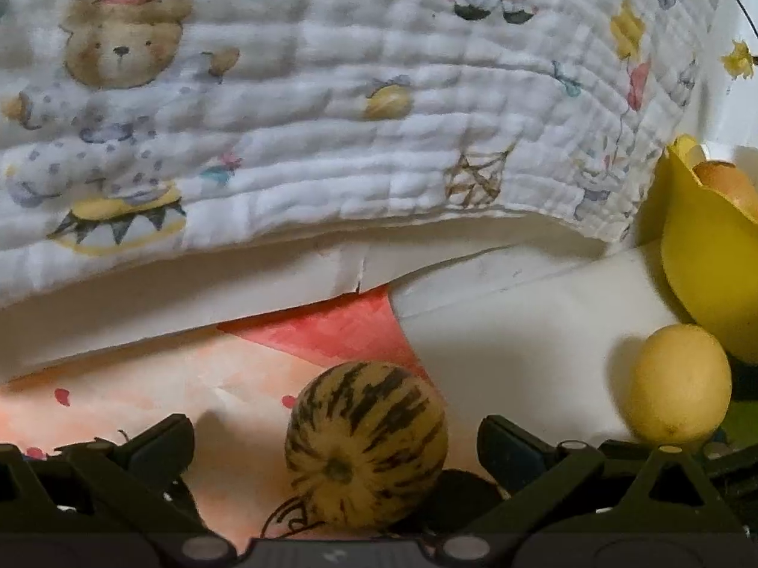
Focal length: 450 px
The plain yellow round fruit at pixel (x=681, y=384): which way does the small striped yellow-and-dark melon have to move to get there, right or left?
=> Right
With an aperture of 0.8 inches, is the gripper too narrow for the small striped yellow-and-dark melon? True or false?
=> True
